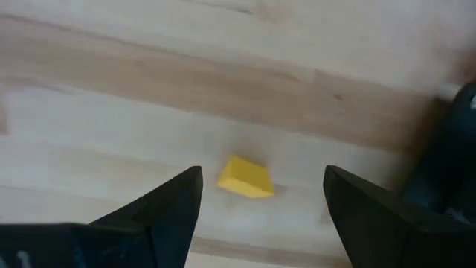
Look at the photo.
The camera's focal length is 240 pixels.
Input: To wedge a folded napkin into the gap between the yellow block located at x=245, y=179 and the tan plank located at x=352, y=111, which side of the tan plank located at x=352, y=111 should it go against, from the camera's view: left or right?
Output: Left.
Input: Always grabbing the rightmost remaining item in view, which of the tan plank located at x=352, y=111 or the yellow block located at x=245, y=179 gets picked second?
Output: The yellow block.
